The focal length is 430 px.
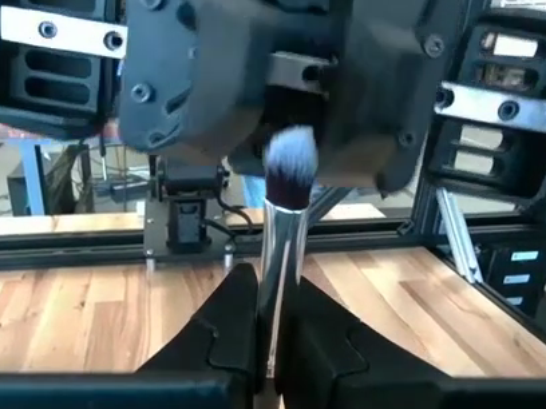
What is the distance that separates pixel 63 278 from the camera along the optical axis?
535 millimetres

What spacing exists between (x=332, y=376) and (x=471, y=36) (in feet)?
0.412

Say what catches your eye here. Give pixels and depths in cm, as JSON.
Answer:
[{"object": "thin brush", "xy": [281, 227], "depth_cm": 7.6}]

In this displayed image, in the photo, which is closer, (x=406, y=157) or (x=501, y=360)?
(x=406, y=157)

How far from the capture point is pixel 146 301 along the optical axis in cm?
50.2

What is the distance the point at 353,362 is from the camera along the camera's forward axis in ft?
0.205

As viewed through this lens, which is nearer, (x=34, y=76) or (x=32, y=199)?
(x=34, y=76)

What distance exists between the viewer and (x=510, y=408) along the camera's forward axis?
0.037m

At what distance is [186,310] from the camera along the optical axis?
49.4cm

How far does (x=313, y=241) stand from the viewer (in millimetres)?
649

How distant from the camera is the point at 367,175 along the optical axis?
0.122 m

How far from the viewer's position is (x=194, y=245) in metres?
0.602

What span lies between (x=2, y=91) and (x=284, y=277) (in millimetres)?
111

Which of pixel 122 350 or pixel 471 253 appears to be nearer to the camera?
pixel 122 350

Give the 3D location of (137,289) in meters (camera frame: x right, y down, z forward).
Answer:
(-0.171, 0.106, 0.525)

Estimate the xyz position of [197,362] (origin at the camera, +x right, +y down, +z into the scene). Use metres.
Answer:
(-0.011, 0.022, 0.060)

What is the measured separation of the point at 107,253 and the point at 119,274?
4.0cm

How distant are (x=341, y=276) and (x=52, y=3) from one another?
1.702 feet
